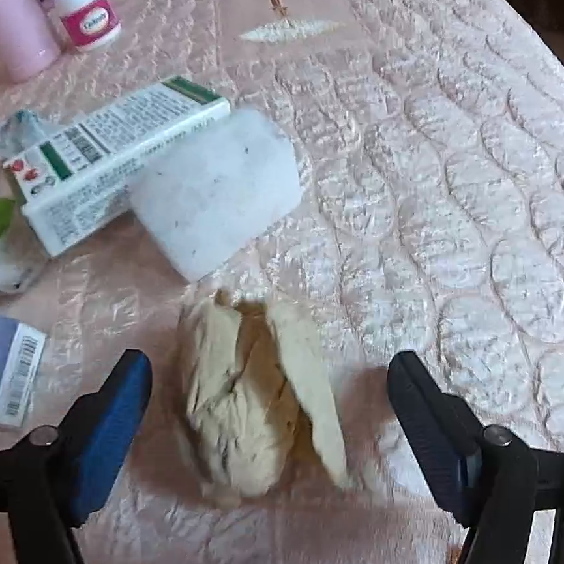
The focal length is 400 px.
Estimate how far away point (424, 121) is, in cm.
17.7
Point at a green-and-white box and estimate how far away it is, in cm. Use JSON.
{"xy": [116, 160], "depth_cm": 15.1}
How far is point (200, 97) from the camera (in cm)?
17.6
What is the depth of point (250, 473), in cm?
8.5
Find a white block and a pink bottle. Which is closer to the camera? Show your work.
White block: at (220, 192), depth ≈ 13.0 cm
Pink bottle: at (4, 10), depth ≈ 26.8 cm
Compare the depths: 13.0 < 26.8
Closer: white block
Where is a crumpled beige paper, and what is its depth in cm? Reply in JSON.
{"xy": [246, 401], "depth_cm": 8.7}
